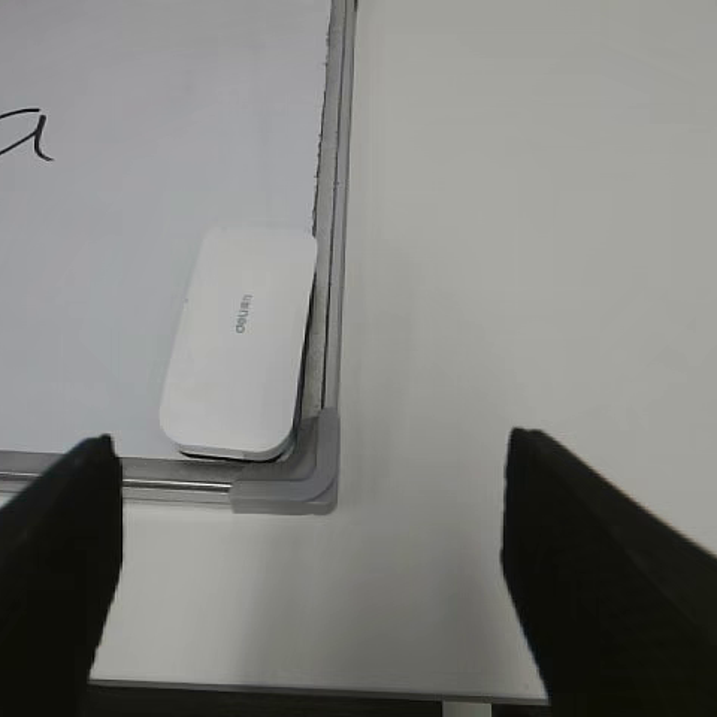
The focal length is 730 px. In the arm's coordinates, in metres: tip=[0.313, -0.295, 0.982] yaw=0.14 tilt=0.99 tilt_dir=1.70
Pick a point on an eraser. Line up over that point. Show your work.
Eraser: pixel (242, 342)
Going straight down, the gripper lands at: (294, 666)
Gap right in the picture ~ -0.024 m
Gap up in the picture ~ 0.135 m
Picture right, in the arm's axes = (cos(yaw), sin(yaw)) = (cos(0.14), sin(0.14)) = (0.990, 0.140)
Picture up, in the arm's axes = (-sin(yaw), cos(yaw)) = (-0.140, 0.990)
Move = gap right * picture right + gap up * picture up = -0.024 * (0.990, 0.140) + 0.135 * (-0.140, 0.990) = (-0.043, 0.130) m
Target = tip + move = (0.313, -0.295) + (-0.043, 0.130) = (0.270, -0.165) m
Distance to move = sqrt((-0.043)**2 + 0.130**2) = 0.137 m
Lined up before moving (within 0.02 m)? 0.137 >= 0.02, so no
